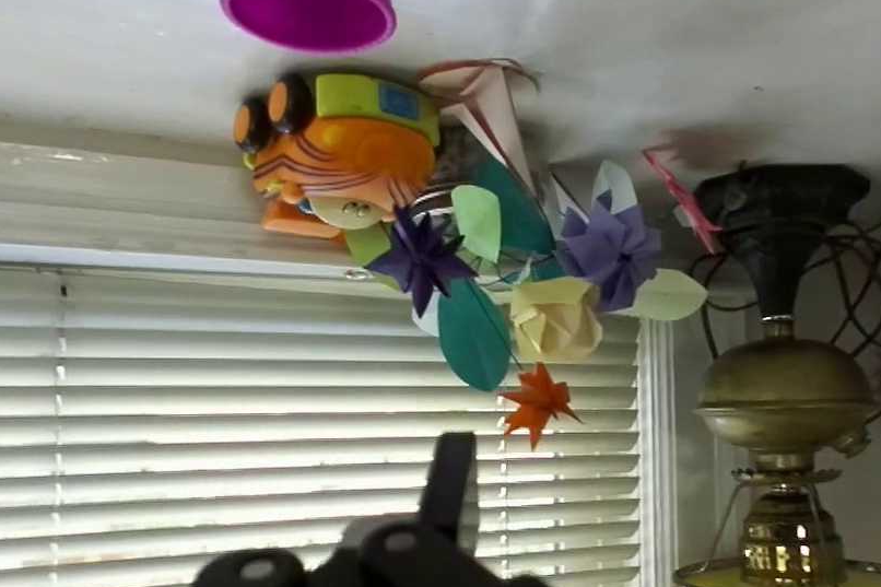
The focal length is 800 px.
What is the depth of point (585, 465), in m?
0.700
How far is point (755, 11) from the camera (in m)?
0.351
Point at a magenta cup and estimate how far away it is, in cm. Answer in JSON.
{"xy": [307, 0], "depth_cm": 30.1}
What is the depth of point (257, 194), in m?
0.550
